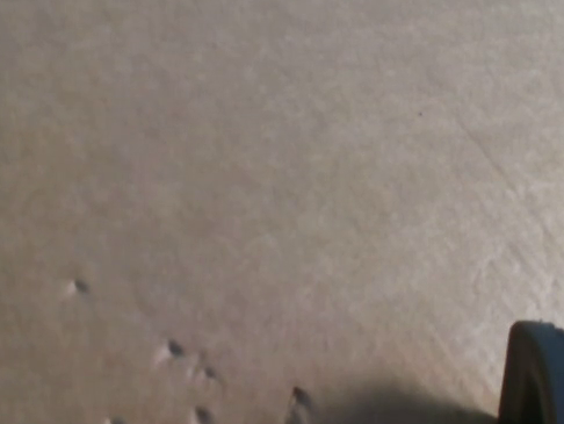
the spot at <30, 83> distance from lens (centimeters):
12.6
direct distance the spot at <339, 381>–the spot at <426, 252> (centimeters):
3.5
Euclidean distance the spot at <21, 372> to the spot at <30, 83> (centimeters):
5.3
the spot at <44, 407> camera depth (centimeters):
9.8
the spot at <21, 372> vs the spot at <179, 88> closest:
spot at <21, 372>
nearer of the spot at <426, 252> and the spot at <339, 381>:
spot at <339, 381>
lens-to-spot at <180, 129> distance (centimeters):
13.2
